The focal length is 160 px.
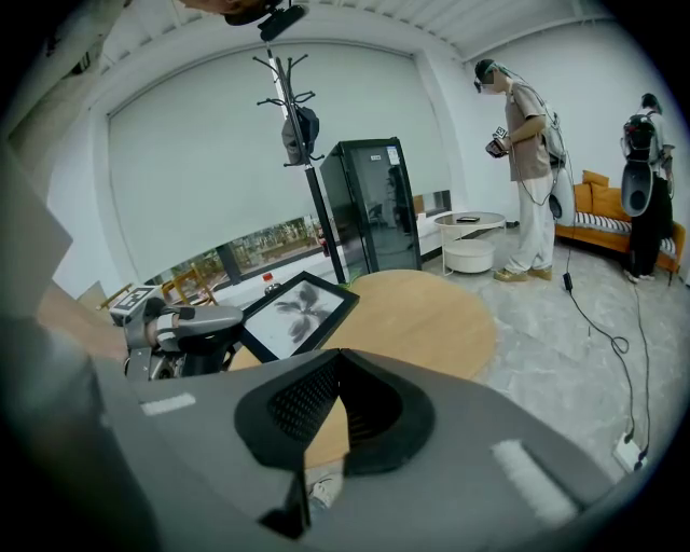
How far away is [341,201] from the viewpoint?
909mm

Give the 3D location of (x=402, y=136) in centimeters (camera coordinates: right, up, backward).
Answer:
(58.9, 134.1, -130.7)

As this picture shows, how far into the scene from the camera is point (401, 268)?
0.97m

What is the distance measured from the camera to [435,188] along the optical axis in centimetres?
159.2

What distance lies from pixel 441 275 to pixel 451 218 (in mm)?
498

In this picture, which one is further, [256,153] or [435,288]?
[256,153]

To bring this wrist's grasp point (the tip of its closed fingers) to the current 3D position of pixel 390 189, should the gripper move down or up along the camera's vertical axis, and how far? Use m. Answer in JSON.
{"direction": "up", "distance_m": 0.490}

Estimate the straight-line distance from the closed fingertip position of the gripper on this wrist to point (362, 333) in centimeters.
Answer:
29.5

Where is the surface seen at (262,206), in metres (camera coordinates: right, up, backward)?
(-0.629, 0.489, -1.131)

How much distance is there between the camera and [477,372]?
0.663ft

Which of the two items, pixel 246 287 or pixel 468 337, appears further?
pixel 246 287

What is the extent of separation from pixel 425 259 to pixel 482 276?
59.4 cm

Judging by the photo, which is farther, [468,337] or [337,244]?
[337,244]

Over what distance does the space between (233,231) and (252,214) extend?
20.4 cm

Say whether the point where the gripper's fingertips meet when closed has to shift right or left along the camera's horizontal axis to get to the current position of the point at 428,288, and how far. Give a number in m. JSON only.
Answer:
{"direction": "right", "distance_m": 0.260}

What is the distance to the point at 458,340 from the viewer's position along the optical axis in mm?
273

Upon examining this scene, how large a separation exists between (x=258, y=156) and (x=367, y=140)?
2.810 feet

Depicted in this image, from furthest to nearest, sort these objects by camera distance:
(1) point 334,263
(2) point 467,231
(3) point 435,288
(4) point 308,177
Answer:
(2) point 467,231
(1) point 334,263
(4) point 308,177
(3) point 435,288

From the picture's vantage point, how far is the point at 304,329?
8.02 inches

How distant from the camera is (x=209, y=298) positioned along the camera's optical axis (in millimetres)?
868

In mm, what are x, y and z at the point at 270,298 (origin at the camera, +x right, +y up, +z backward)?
(-114, -44, -236)

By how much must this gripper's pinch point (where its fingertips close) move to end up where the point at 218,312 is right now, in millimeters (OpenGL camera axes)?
(-150, 0, -63)

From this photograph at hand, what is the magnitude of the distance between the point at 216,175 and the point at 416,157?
1.85 m

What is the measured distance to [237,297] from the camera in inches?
41.24

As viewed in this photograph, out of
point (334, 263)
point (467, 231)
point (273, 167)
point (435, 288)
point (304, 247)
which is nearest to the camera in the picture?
point (435, 288)

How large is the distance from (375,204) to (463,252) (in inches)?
33.30

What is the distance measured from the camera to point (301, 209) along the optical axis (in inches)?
48.73
